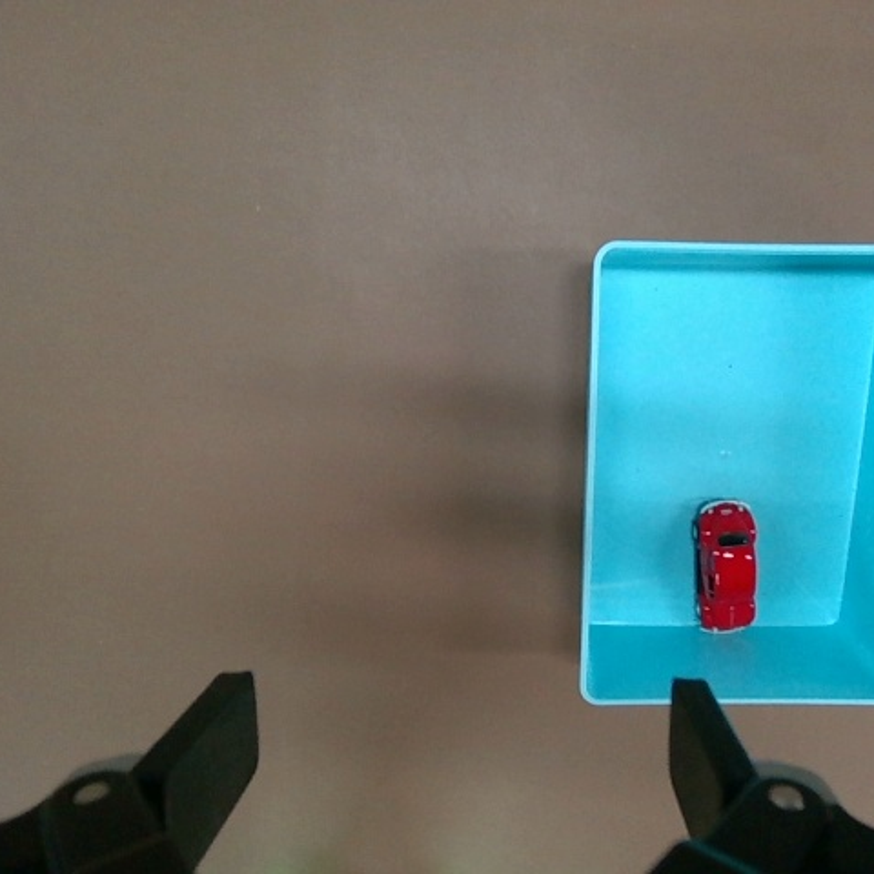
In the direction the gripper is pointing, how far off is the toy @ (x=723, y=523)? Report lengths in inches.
14.9 in or so.
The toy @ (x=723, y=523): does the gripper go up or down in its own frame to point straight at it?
Move down.
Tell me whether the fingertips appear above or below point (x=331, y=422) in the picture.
The fingertips appear below point (x=331, y=422) in the picture.
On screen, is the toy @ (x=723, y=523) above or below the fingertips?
In the photo, the toy @ (x=723, y=523) is above the fingertips.
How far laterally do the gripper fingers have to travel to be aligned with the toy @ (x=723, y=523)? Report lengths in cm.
Best guess: 17.6 cm right.
